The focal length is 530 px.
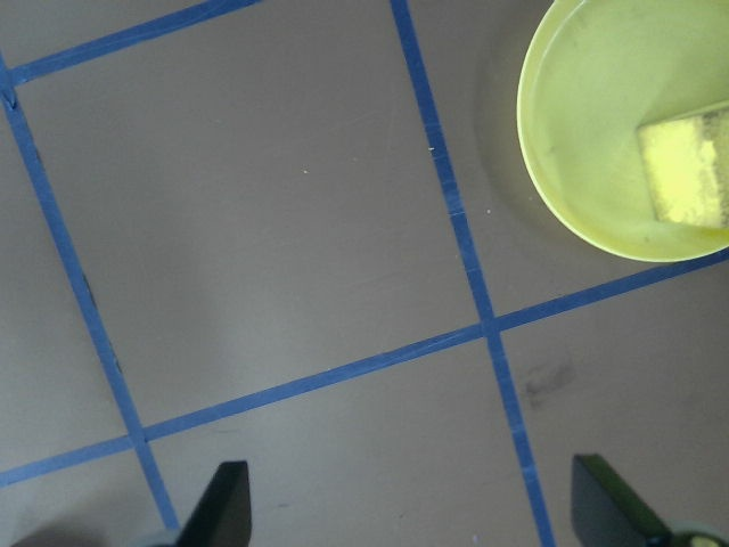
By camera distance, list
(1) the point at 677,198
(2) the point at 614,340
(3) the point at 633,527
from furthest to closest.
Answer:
1. (2) the point at 614,340
2. (1) the point at 677,198
3. (3) the point at 633,527

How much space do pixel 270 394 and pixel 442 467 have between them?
127 mm

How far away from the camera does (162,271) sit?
1.100ft

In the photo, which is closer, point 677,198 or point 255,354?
point 677,198

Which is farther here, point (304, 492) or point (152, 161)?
point (304, 492)

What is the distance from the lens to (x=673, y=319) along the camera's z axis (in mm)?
347

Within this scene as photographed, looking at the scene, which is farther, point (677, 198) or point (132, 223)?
point (132, 223)

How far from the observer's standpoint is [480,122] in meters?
0.326

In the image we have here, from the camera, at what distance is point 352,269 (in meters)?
0.338

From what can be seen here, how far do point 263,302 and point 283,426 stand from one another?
85mm

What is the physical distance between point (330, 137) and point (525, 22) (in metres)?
0.137

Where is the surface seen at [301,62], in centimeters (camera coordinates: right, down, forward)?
(-4.1, -12.7, 31.8)

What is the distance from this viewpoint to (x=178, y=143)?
32.4 cm

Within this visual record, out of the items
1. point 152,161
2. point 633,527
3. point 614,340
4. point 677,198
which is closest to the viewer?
point 633,527

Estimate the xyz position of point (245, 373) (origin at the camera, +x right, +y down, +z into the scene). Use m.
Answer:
(-0.081, 0.066, 0.346)

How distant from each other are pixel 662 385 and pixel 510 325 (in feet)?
0.369

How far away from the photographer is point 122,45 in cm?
31.5

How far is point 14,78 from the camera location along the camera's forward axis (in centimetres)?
31.6

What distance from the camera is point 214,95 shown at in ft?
1.050

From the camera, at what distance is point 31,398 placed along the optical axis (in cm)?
34.6

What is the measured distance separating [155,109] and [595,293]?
11.82 inches

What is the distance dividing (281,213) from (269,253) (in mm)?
27

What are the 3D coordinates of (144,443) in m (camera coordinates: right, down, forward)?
(-0.151, 0.114, 0.352)
